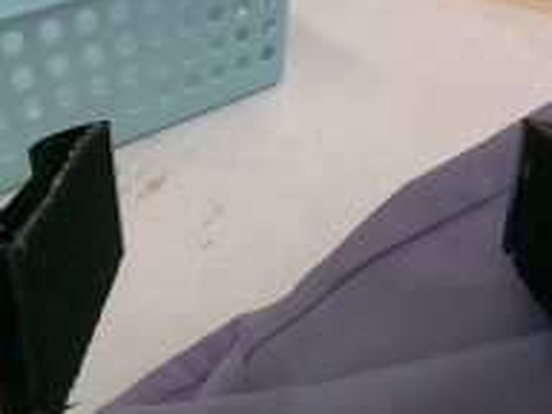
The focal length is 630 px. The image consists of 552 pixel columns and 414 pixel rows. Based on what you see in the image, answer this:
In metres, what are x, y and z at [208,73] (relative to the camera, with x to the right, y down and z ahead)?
(-0.033, -0.065, 0.303)

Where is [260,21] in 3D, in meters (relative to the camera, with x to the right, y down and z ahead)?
(-0.008, -0.091, 0.303)

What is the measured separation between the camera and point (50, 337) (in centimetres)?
8.0

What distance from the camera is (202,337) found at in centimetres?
20.4

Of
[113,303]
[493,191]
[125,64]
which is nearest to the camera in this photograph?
[493,191]

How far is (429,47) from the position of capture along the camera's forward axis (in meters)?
0.369

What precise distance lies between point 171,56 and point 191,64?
0.040 feet

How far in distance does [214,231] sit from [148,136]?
0.074 m

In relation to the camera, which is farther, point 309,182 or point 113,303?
point 309,182

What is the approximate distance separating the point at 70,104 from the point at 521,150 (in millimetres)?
217

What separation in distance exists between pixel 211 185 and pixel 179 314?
7.1 centimetres

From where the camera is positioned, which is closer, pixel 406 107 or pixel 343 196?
pixel 343 196

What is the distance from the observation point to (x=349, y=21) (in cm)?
39.3

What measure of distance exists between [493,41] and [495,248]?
0.294 meters

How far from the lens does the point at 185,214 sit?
0.266m

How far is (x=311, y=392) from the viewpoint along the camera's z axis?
0.392 ft

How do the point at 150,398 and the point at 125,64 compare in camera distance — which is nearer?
the point at 150,398

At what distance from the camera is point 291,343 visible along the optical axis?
140 millimetres

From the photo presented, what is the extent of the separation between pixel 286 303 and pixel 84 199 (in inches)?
2.56

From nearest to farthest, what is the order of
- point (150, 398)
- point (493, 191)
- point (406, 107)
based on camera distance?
1. point (493, 191)
2. point (150, 398)
3. point (406, 107)

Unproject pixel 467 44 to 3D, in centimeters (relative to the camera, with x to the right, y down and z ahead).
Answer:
(11.4, -9.7, 37.3)

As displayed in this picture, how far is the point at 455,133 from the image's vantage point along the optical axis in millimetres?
309

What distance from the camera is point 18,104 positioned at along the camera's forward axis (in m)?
0.254
